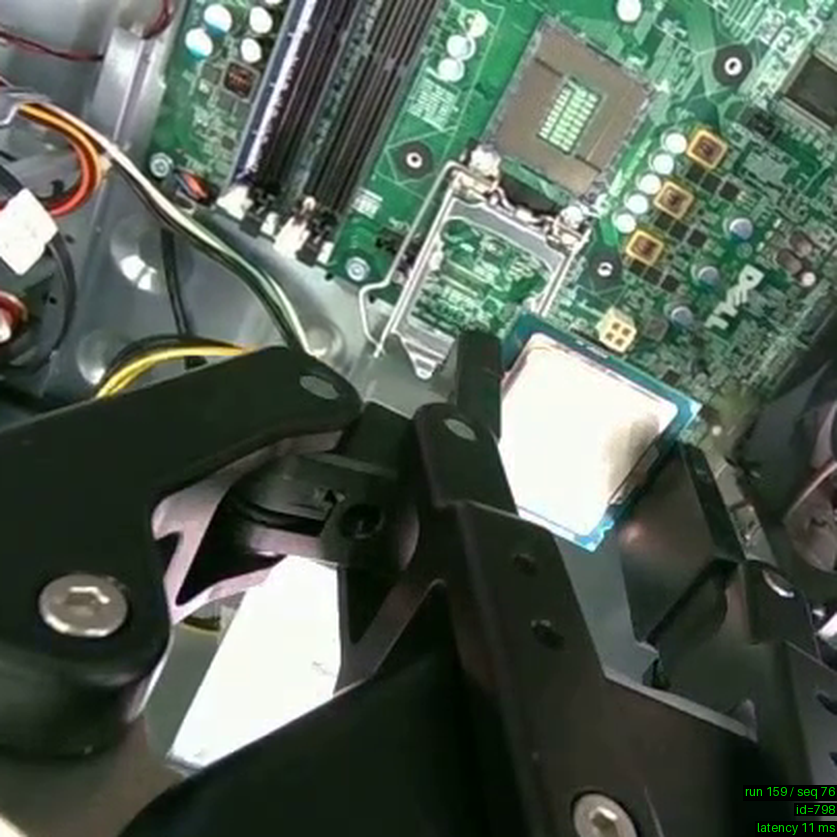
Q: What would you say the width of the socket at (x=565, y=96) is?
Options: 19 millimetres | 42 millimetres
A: 42 millimetres
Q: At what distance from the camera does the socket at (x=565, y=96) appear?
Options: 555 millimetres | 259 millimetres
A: 259 millimetres
